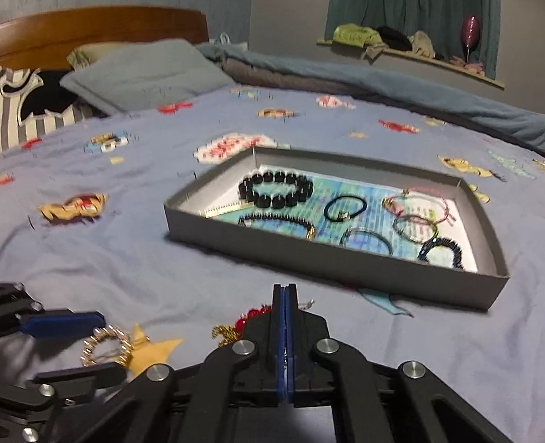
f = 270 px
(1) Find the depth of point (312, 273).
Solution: The depth is 0.198 m.
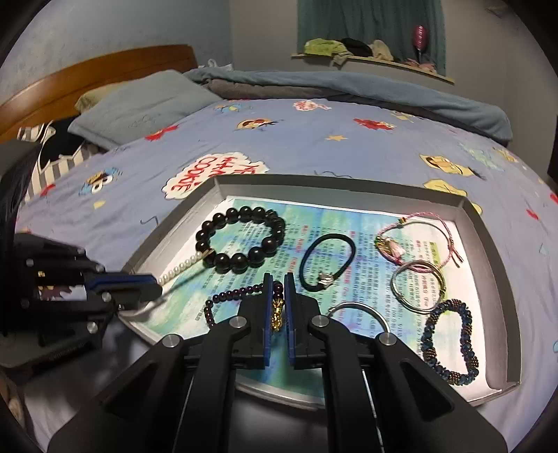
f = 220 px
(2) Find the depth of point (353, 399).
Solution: The depth is 0.042 m.
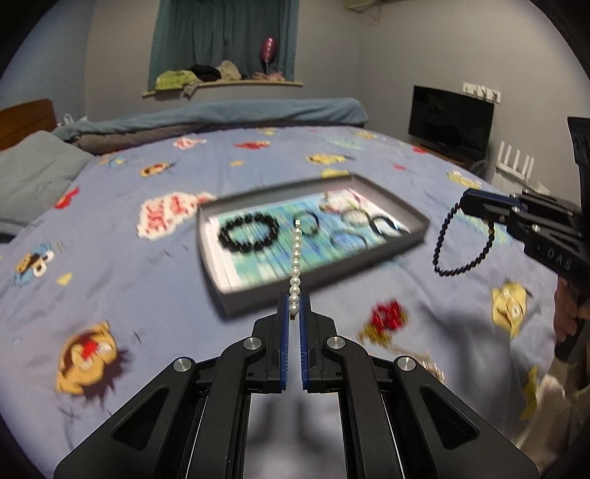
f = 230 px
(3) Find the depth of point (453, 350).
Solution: The depth is 0.158 m.
